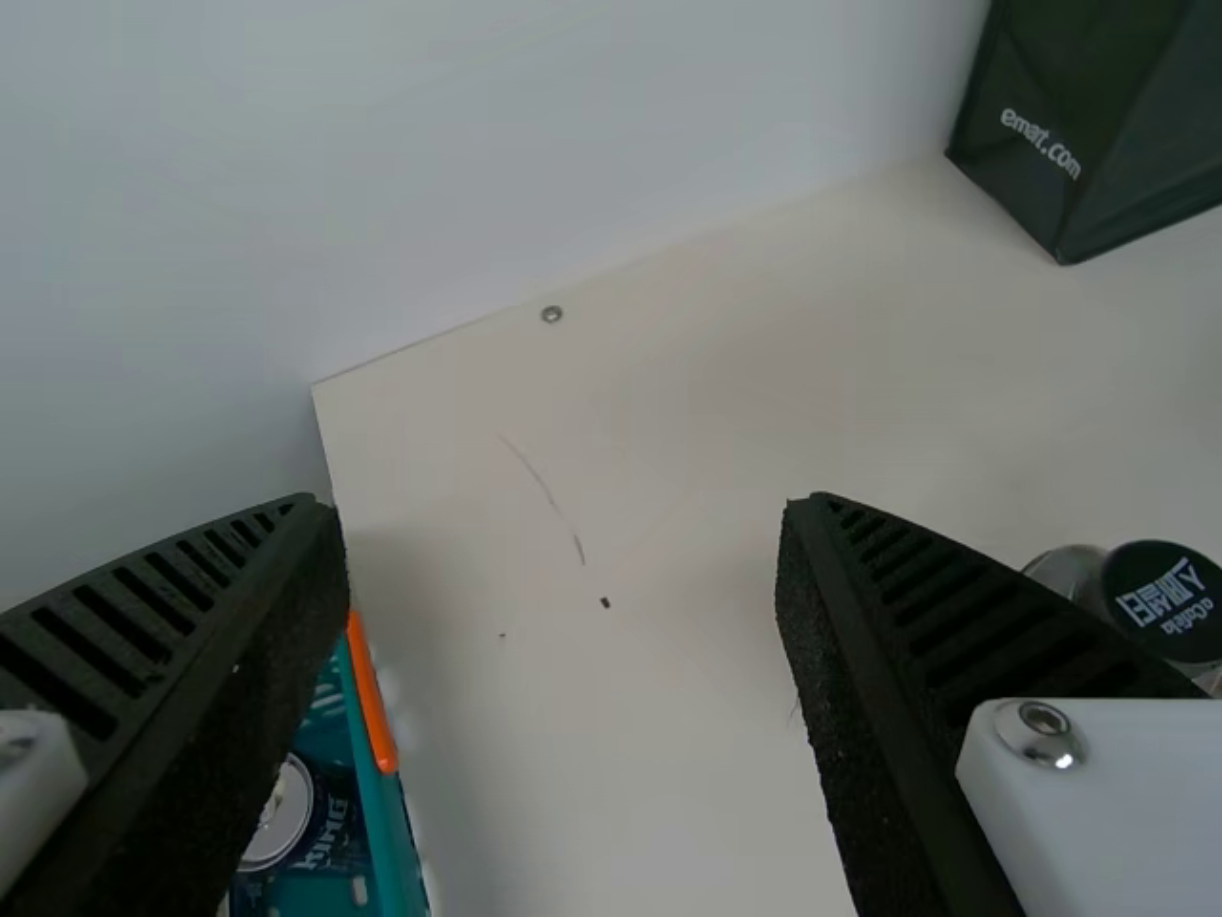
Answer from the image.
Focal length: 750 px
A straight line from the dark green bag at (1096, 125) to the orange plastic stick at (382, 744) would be 505 mm long.
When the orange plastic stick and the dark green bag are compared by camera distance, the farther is the dark green bag.
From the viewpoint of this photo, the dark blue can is 357 mm away.
